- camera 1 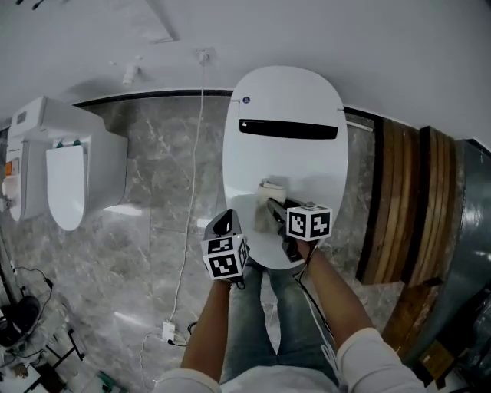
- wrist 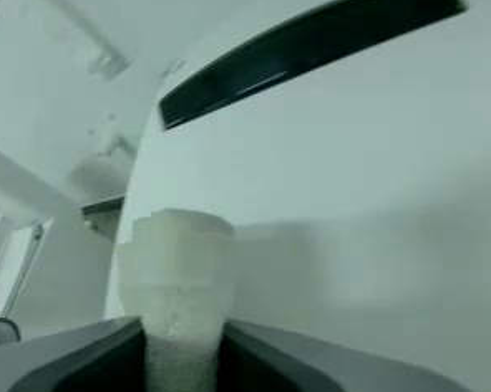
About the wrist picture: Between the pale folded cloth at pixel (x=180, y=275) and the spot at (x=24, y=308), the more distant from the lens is the spot at (x=24, y=308).
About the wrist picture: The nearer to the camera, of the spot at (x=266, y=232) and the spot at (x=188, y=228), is the spot at (x=188, y=228).
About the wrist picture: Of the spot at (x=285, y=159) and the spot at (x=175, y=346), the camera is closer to the spot at (x=175, y=346).
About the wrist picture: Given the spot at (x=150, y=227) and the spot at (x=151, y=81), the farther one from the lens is the spot at (x=151, y=81).
